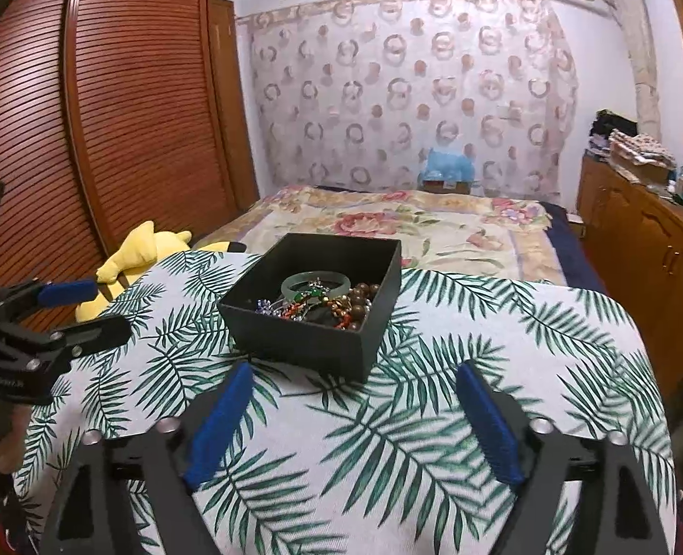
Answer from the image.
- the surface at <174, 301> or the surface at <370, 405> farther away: the surface at <174, 301>
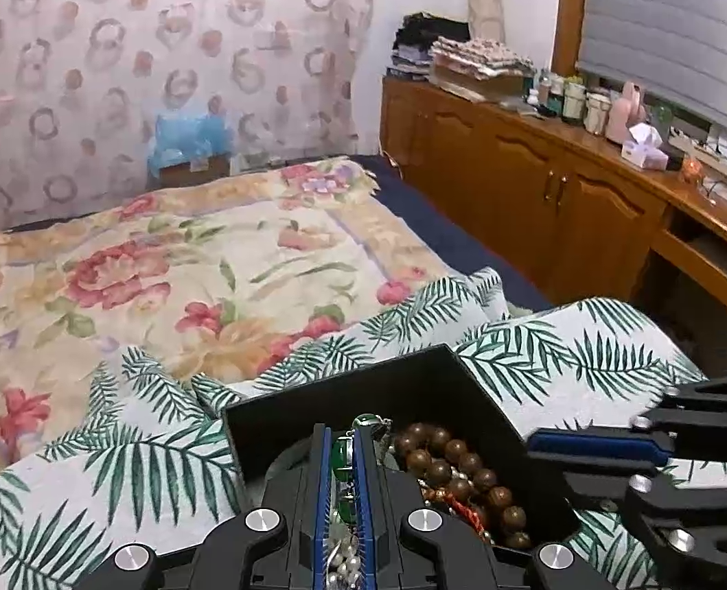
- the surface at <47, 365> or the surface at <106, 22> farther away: the surface at <106, 22>
